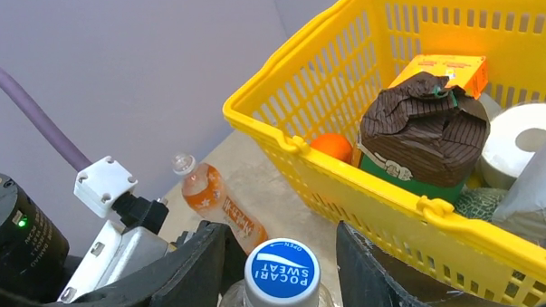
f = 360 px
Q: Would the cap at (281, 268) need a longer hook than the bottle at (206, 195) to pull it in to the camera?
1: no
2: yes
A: 1: no
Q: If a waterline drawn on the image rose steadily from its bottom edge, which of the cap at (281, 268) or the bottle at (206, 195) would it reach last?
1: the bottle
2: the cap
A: 1: the bottle
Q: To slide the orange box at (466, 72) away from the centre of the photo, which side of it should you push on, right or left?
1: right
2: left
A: 2: left
